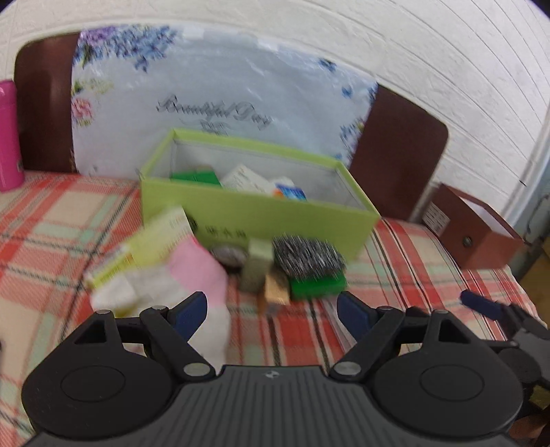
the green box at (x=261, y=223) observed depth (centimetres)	27
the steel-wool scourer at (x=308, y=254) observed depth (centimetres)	25
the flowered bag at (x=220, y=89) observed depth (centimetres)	31
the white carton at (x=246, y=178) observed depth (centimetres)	34
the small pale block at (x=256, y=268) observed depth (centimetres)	24
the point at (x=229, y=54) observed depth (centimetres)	28
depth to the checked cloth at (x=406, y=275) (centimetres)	36
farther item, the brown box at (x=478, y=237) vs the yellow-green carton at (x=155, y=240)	brown box
